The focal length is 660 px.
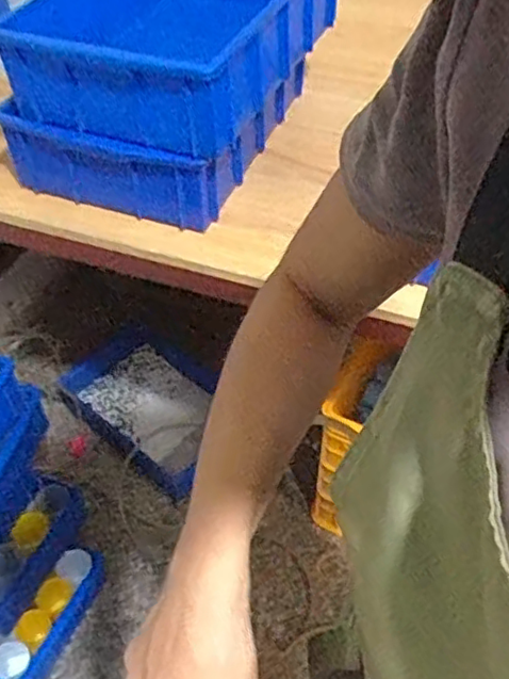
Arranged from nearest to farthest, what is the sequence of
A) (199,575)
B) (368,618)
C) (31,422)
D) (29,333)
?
1. (368,618)
2. (199,575)
3. (31,422)
4. (29,333)

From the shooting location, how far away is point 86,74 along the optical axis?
707 millimetres

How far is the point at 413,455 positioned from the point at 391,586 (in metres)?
0.070

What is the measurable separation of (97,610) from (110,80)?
97.1 centimetres

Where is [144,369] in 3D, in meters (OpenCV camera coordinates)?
(-0.265, 0.075, 1.608)

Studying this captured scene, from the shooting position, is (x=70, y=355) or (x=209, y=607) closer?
(x=209, y=607)

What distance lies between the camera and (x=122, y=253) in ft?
2.688

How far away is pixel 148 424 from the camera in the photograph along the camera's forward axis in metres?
1.545

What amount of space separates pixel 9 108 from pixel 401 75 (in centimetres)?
63.2

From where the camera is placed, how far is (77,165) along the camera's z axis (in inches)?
31.86

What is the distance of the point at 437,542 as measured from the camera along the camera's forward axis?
0.856 ft

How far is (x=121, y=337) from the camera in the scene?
5.219 feet

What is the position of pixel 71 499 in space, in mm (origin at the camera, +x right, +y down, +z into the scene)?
(-362, 319, 1307)

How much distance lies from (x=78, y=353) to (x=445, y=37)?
137.5 centimetres

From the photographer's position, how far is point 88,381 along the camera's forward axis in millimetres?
1543

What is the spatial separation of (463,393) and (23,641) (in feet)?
3.793

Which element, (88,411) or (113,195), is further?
(88,411)

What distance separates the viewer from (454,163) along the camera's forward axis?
0.265 meters

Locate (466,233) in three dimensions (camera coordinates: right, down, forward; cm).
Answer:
(7.8, -3.8, 24.3)

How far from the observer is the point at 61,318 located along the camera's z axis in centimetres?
151.2

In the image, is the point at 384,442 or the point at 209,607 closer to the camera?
the point at 384,442

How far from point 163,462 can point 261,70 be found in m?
0.916

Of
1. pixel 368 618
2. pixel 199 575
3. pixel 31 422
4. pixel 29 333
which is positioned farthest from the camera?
pixel 29 333
